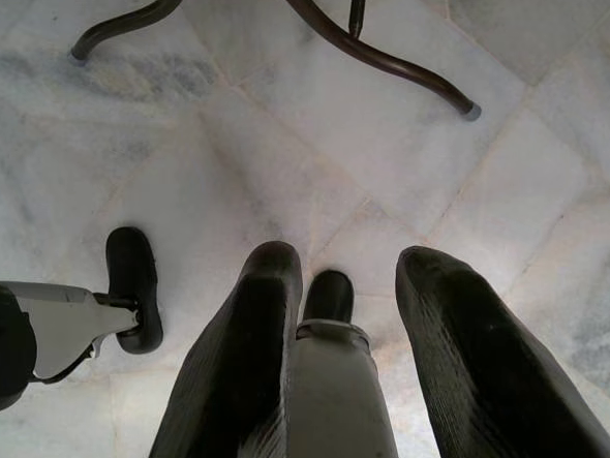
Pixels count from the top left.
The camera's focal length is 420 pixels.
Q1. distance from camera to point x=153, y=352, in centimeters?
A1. approx. 66.9 centimeters

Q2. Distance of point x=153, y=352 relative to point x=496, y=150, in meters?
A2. approx. 0.632 meters

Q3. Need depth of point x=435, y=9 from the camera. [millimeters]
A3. approx. 663 millimeters

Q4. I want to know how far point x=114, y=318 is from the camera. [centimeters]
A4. approx. 54.6 centimeters

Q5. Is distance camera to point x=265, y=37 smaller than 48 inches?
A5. yes

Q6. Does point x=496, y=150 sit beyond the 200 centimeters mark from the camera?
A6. no

